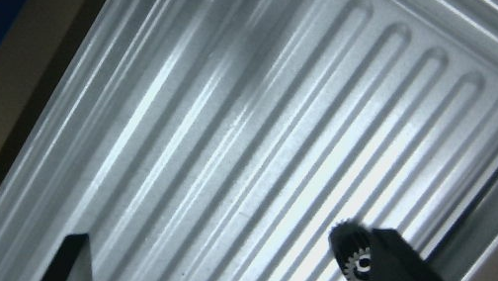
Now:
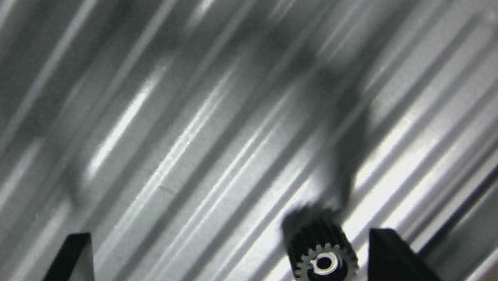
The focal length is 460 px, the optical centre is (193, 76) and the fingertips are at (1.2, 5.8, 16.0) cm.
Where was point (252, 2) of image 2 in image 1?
[303, 76]
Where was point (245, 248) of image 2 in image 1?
[303, 255]
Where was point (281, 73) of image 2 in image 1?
[326, 127]
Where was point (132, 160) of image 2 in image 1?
[218, 193]
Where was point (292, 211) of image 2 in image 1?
[338, 224]
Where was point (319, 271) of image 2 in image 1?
[361, 269]
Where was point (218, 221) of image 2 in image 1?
[282, 236]
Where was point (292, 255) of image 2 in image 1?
[340, 258]
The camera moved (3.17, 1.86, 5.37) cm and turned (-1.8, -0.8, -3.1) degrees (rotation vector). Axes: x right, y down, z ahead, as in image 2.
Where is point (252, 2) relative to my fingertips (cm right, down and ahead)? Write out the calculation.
Match in image 1: (303, 76)
Lens distortion: small
With the camera's turn undone = (303, 76) rotated by (1.8, 0.8, 3.1) degrees = (310, 68)
Shift in y = 68 − 2 = 66 px
Pixels from centre = 68 − 76 = -8 px
Depth = (focal length × move down − pixels from centre × move ahead) / shift = (460 × 1.86 − (-8) × 5.37) / 66 = (855.6 − (-42.96)) / 66 = 898.56 / 66 = 13.6 cm
Right of the camera = (x − centre x) × depth / focal length = (252 − 193) × 13.6 / 460 = 1.7 cm
Down from the camera = (y − centre y) × depth / focal length = (2 − 76) × 13.6 / 460 = -2.2 cm
Offset = (right, down, depth) − fingertips = (1.7, -2.2, 13.6) − (1.2, 5.8, 16.0) = (0.5, -8.0, -2.4) cm
Between the fingers? no
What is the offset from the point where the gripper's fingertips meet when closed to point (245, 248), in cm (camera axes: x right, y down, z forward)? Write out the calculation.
Match in image 1: (303, 255)
Lens distortion: small
With the camera's turn undone = (303, 255) rotated by (1.8, 0.8, 3.1) degrees = (299, 245)
Shift in x = 299 − 245 = 54 px
Pixels from centre = 299 − 193 = 106 px
Depth = (focal length × move right − pixels from centre × move ahead) / shift = (460 × 3.17 − 106 × 5.37) / 54 = (1458.2 − 569.22) / 54 = 888.98 / 54 = 16.5 cm
Right of the camera = (x − centre x) × depth / focal length = (245 − 193) × 16.5 / 460 = 1.9 cm
Down from the camera = (y − centre y) × depth / focal length = (248 − 76) × 16.5 / 460 = 6.2 cm
Offset = (right, down, depth) − fingertips = (1.9, 6.2, 16.5) − (1.2, 5.8, 16.0) = (0.7, 0.4, 0.5) cm
Between the fingers? yes
